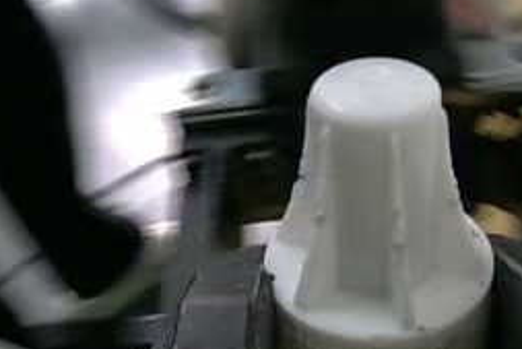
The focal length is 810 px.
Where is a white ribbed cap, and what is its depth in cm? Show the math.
Position in the image: (380, 265)
Edge pixels: (267, 256), (492, 256)
Size in the image = 492 - 267 = 225 px
Real size: about 2.5 cm
Distance from the camera = focal length * real size / size in the image = 810 * 2.5 / 225 = 9.0 cm
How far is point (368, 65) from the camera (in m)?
0.093
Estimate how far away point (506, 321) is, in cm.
8.7
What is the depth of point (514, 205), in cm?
14.4
